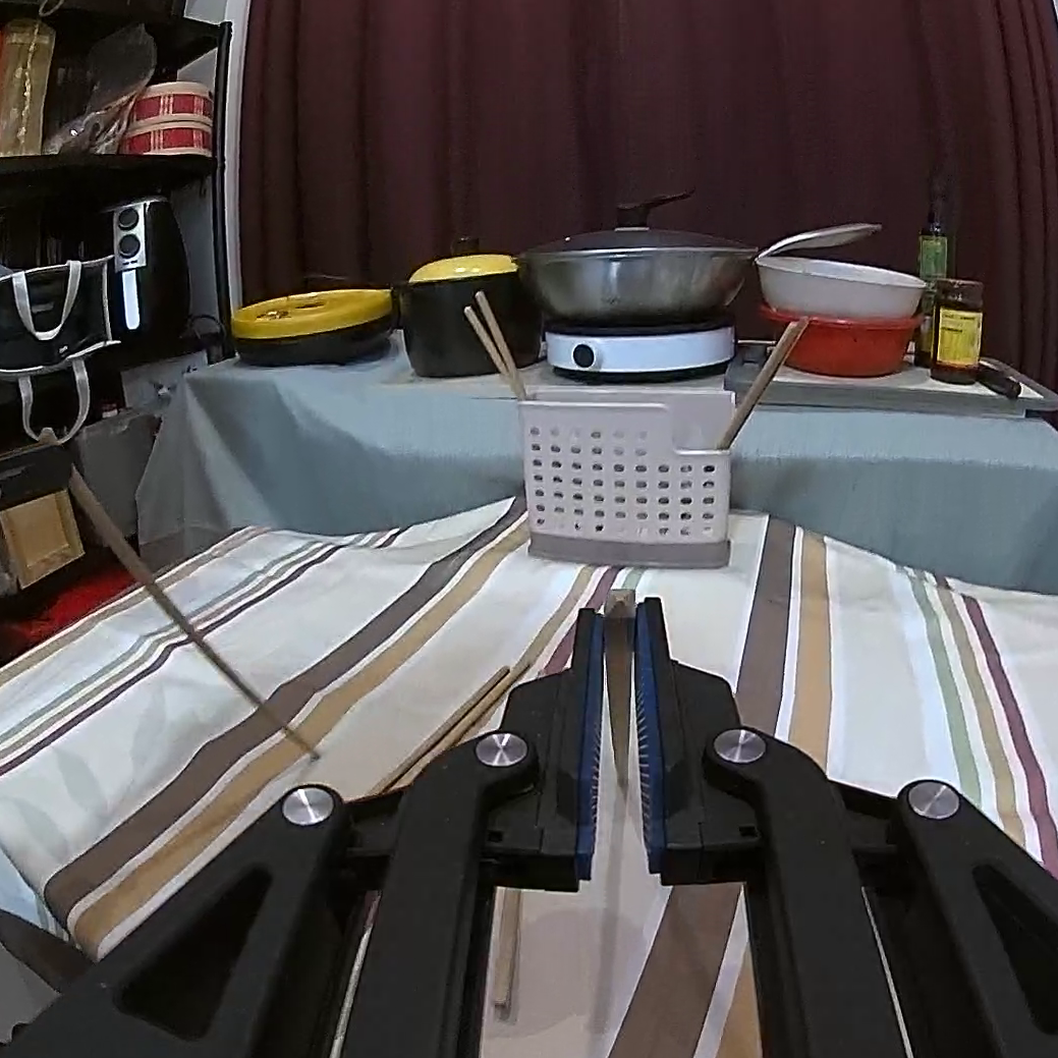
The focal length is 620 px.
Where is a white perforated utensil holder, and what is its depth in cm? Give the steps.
Pixel: (611, 490)
Edge pixels: (525, 483), (729, 483)
Span in pixels = 729 - 525 = 204 px
True span ≈ 18.2 cm
Depth = focal length * true span / span in pixels = 620 * 18.2 / 204 = 55.3 cm
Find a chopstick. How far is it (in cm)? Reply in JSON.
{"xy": [792, 334], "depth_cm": 43.6}
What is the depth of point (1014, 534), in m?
0.567
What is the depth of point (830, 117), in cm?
95.6
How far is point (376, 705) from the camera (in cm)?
37.1
